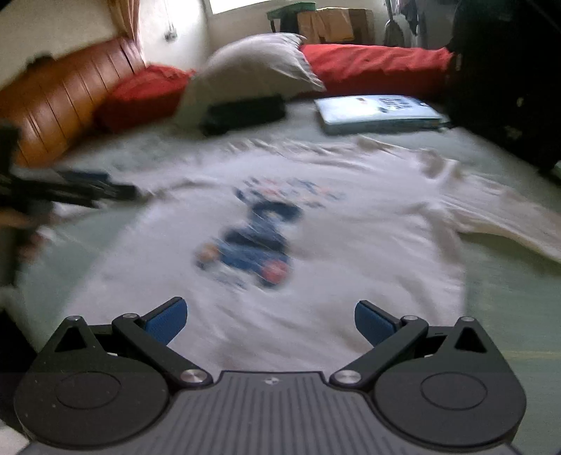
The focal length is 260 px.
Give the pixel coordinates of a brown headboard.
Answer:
[60, 102]

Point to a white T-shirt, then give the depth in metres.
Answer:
(316,217), 0.290 metres

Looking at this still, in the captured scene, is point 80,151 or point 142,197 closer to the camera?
point 142,197

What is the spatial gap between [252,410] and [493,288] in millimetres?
257

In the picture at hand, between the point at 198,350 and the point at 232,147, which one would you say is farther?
the point at 232,147

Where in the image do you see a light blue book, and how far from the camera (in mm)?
(379, 110), 473 mm

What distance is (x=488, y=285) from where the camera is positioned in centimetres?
18.4

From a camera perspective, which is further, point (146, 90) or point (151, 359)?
point (146, 90)

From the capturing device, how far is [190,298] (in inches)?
9.53

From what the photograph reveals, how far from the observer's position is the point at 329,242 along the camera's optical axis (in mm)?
261

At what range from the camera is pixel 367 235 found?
0.256 meters

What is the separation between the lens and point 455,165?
306 millimetres

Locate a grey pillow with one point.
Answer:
(256, 67)

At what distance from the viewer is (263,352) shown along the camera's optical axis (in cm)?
19.2

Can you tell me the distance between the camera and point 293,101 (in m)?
0.667

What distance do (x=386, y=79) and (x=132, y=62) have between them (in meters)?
1.495

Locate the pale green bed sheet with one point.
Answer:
[508,280]

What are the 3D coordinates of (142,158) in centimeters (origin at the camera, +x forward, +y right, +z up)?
(58.4, -32.8, 20.7)

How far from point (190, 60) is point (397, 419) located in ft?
8.300

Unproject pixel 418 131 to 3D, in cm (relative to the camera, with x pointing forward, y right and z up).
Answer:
(42.7, 29.1, 21.6)

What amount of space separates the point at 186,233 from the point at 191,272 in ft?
0.215

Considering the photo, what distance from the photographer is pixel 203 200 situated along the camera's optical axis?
0.363 m
